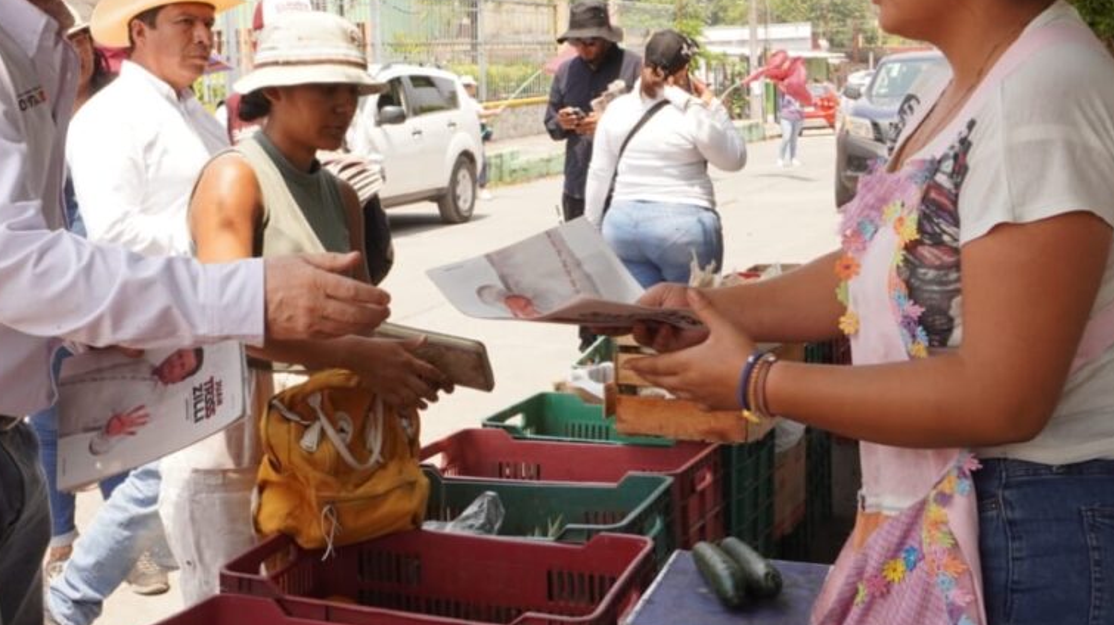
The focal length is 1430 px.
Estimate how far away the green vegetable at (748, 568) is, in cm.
255.9
